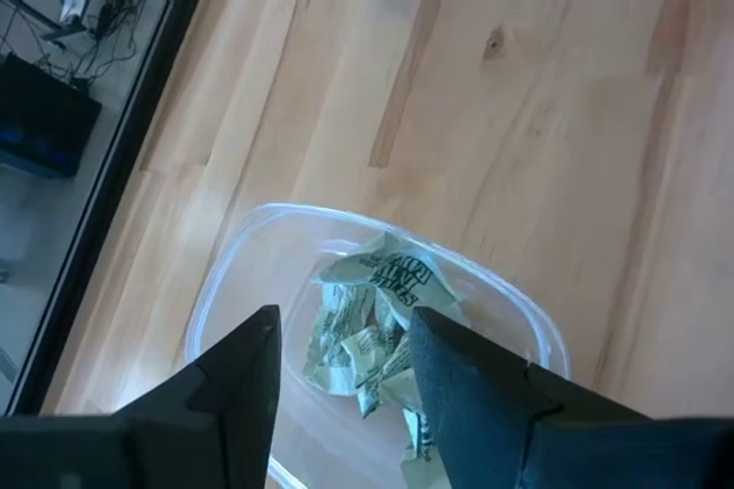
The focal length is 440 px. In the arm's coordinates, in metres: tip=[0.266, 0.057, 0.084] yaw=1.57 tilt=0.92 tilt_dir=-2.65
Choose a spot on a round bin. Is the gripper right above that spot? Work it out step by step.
Round bin: at (337, 450)
Spot straight below the gripper: (445, 371)
Gap right in the image ~ -0.052 m
Gap up in the image ~ -0.028 m
Image right, in the arm's axes = (cos(yaw), sin(yaw)) = (cos(1.57), sin(1.57)) = (0.001, 1.000)
Image up, in the arm's axes = (-sin(yaw), cos(yaw)) = (-1.000, 0.001)
Move = gap right * image right + gap up * image up = -0.052 * (0.001, 1.000) + (-0.028) * (-1.000, 0.001) = (0.028, -0.052) m
Target = tip + move = (0.266, 0.057) + (0.028, -0.052) = (0.294, 0.005) m
Length of the move = sqrt(0.028**2 + (-0.052)**2) = 0.059 m
Lined up (within 0.02 m)? 0.059 >= 0.02, so no
